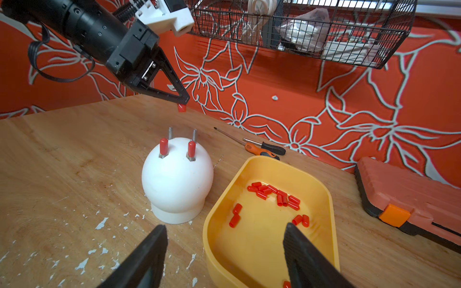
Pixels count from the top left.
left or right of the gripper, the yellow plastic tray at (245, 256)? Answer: I'd say right.
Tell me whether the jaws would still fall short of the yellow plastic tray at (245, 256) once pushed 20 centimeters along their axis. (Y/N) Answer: N
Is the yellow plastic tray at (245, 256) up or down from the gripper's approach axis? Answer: Shift down.
